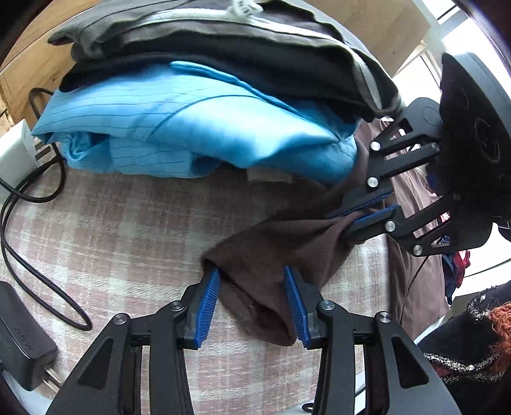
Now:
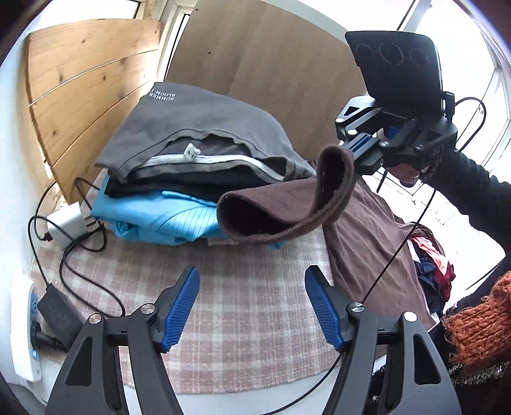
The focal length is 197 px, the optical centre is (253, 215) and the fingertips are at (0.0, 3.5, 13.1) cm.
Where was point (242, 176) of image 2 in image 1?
[331, 68]
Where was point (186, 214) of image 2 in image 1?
[228, 104]
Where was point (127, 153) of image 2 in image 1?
[110, 10]
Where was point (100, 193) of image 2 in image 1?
[55, 95]
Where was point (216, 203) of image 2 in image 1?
[288, 103]
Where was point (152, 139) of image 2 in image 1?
out of view
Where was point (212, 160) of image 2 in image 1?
[281, 28]
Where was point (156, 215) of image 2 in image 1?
[149, 102]
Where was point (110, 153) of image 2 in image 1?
[79, 16]
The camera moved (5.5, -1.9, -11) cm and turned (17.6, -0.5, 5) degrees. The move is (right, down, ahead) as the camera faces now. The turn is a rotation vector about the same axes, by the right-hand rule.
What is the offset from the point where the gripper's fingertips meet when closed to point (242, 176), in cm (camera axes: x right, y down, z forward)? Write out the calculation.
Same point in image 1: (331, 68)
Lens distortion: too large to triangulate
Depth by eye: about 21.8 cm
Right of the camera: about -1.2 cm
Down from the camera: about -4.5 cm
Offset = (right, down, depth) - fingertips = (-1.2, -4.5, 21.8) - (0.0, 3.5, 13.1) = (-1.2, -8.0, 8.7) cm
If I closed now, would that point be between the fingertips? no
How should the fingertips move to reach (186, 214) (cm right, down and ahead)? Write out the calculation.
Same point in image 1: (228, 104)
Lens distortion: large, but it mostly cancels out here
Without the rotation = (228, 104) rotated by (-17.6, 0.5, -5) degrees = (226, 176)
Parallax in x = 226 - 186 = 40 px
Pixels from centre = 226 - 253 = -27 px
Depth = (focal length * move right - pixels from centre * move ahead) / parallax = (197 * 5.5 - (-27) * (-11)) / 40 = (1083.5 - 297) / 40 = 786.5 / 40 = 19.7 cm
Right of the camera: about -6.9 cm
Down from the camera: about -0.1 cm
Offset = (right, down, depth) - fingertips = (-6.9, -0.1, 19.7) - (0.0, 3.5, 13.1) = (-6.9, -3.6, 6.6) cm
If I closed now, would that point be between the fingertips? no
